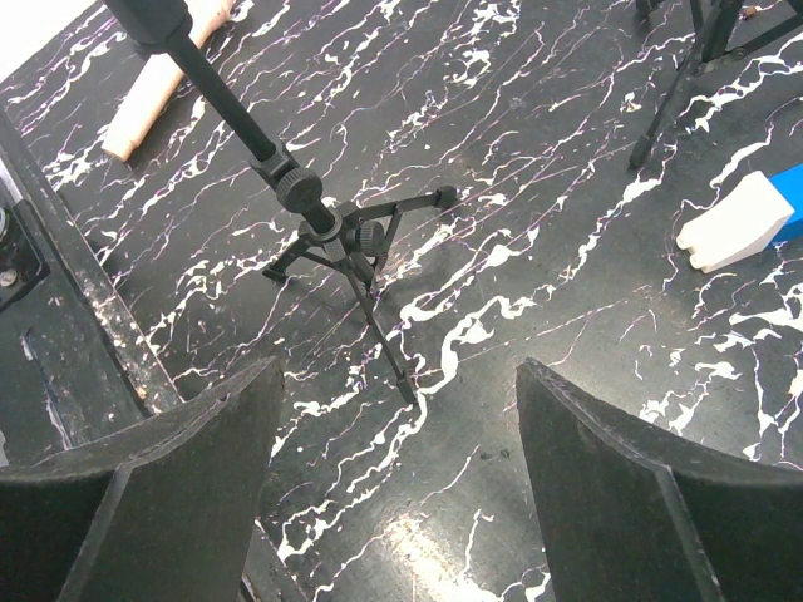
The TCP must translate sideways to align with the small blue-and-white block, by 20.4 cm right.
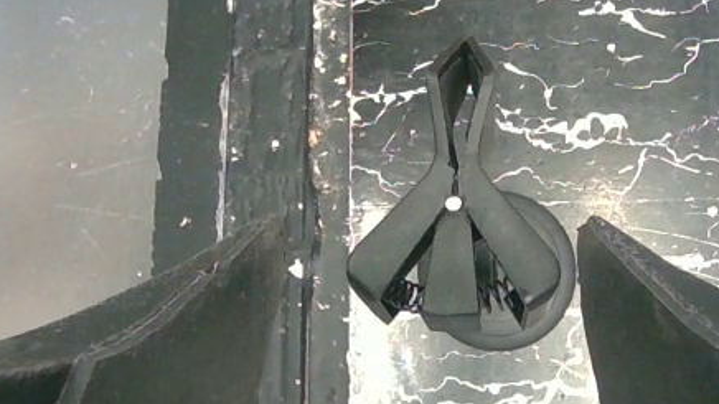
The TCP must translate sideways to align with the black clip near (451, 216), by 0.6 cm right.
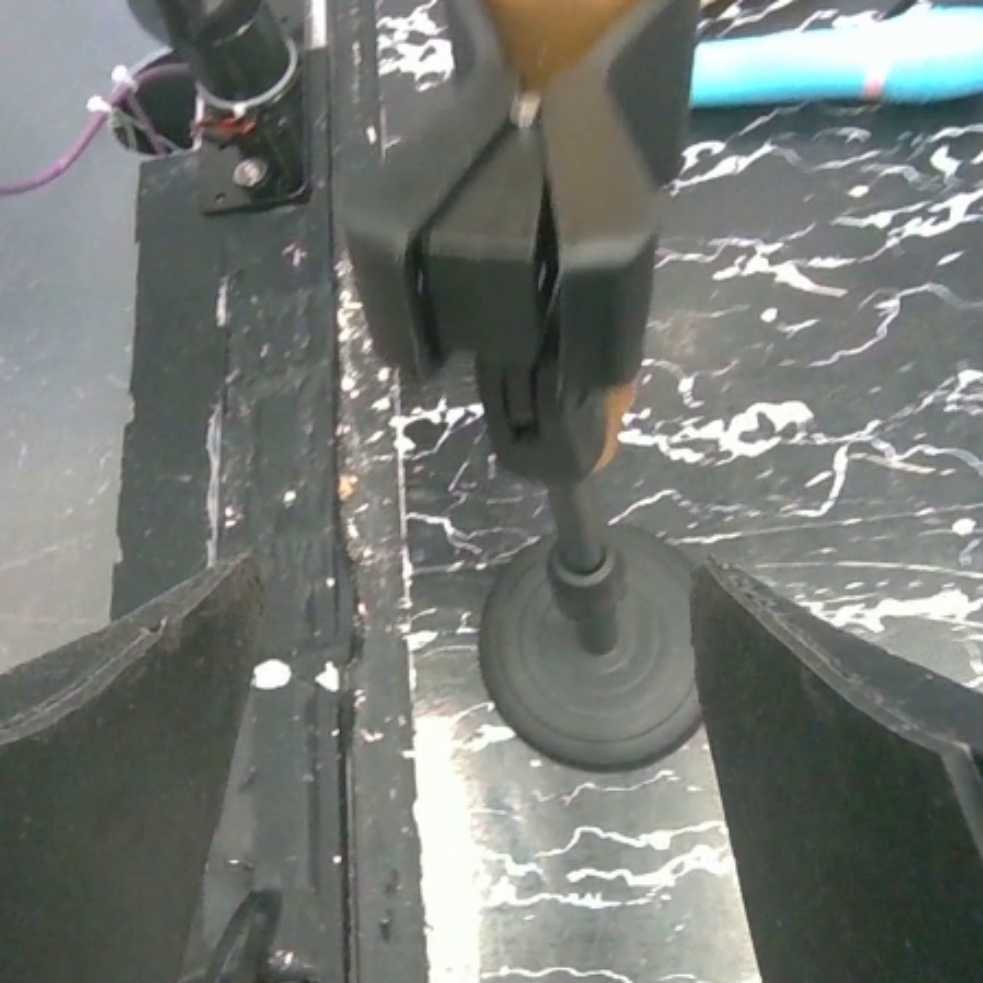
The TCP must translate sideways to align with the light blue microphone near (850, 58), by 19.7 cm right.
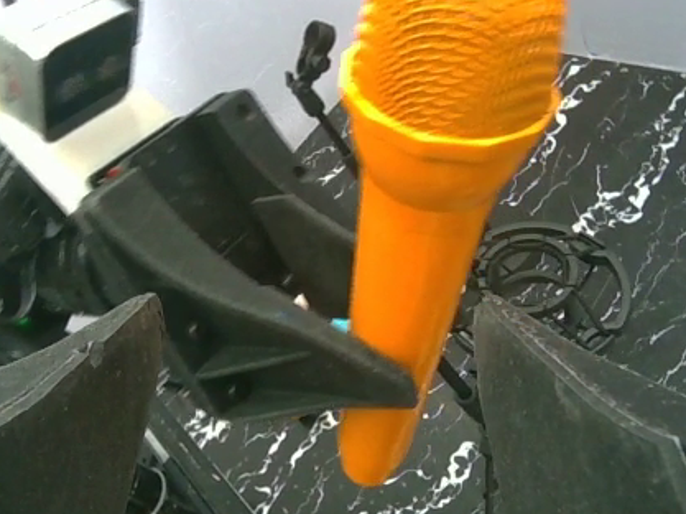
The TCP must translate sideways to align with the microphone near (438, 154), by 2.6 cm right.
